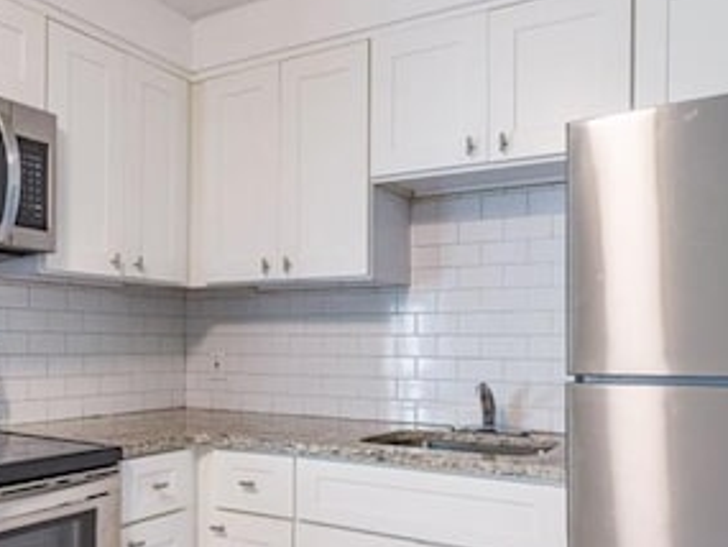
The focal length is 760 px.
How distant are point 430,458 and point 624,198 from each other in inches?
34.6

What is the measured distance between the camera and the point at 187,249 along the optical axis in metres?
2.80

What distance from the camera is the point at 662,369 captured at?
53.8 inches

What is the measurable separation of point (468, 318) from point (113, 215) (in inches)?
48.5

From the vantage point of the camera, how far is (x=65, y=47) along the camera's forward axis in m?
2.33

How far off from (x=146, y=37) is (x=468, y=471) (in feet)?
5.92

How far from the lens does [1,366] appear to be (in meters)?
2.36

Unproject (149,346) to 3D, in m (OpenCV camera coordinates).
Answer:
(-0.87, 0.30, 2.98)

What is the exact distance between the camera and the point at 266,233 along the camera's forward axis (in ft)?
8.78

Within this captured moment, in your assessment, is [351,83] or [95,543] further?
[351,83]

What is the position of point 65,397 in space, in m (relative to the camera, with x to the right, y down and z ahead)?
(-1.06, 0.44, 2.59)

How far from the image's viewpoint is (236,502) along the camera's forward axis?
7.50 feet

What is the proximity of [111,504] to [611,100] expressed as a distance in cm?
174

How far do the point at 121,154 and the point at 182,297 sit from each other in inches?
32.9

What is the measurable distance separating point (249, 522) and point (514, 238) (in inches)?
49.2

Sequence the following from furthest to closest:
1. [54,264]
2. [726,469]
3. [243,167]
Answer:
[243,167], [54,264], [726,469]

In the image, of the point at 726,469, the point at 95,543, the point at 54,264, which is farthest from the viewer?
the point at 54,264

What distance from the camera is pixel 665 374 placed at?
136cm

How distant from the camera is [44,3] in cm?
227

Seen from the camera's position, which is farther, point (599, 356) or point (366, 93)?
point (366, 93)

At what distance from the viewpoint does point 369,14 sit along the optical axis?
8.34 ft

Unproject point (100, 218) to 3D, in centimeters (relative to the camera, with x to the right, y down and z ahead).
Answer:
(-85, -17, 242)

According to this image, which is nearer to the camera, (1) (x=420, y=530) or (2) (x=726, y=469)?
(2) (x=726, y=469)
